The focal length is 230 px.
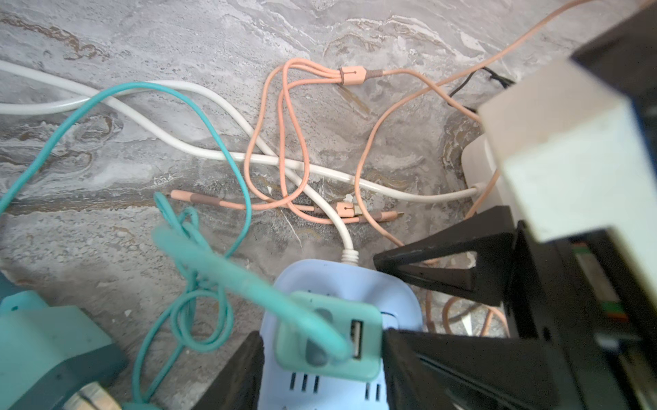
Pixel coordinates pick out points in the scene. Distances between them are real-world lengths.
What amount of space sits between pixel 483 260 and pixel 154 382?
198mm

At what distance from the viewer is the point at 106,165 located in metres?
0.156

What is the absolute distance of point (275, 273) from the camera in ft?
0.532

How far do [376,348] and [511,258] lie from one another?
0.089 m

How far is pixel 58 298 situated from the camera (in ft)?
0.437

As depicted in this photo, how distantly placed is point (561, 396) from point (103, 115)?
272mm

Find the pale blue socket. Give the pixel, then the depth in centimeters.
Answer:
[398,295], 14.6 centimeters

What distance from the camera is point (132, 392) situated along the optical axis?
0.129 m

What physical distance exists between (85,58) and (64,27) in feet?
0.098

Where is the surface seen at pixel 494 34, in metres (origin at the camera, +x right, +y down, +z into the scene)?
(0.215, -0.205, 0.288)

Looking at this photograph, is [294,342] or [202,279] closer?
[294,342]

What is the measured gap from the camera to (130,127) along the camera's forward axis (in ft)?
0.544

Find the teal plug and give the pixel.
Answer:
(327, 337)

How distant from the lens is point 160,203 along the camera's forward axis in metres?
0.151

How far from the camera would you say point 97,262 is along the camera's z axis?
5.57 inches

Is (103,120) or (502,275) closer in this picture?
(502,275)

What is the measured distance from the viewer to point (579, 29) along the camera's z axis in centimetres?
33.7

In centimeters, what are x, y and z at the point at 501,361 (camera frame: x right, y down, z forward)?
(6.4, 5.1, 8.2)
